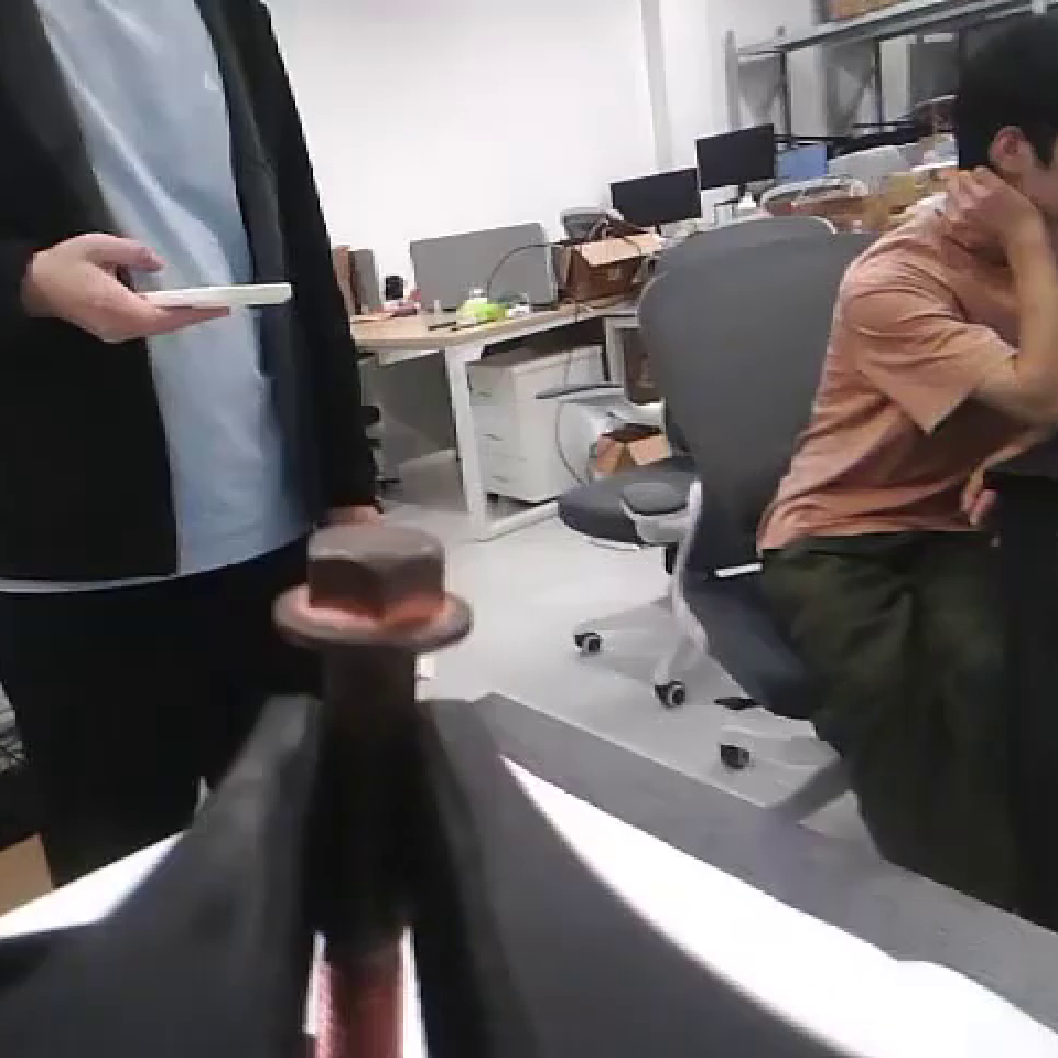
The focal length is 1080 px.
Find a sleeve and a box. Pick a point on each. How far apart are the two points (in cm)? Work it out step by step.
Sleeve: pixel (929, 358), depth ≈ 137.5 cm
Box: pixel (596, 270), depth ≈ 350.5 cm
Offset in the image plane ≈ 52.6 cm
Depth offset = 350.5 − 137.5 = 213.0 cm
Distance = √(offset in the image plane² + depth offset²) = √(52.6² + 213.0²) = 219.4 cm
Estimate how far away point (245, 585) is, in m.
1.137
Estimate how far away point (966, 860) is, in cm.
137.2
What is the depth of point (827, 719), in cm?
146.1
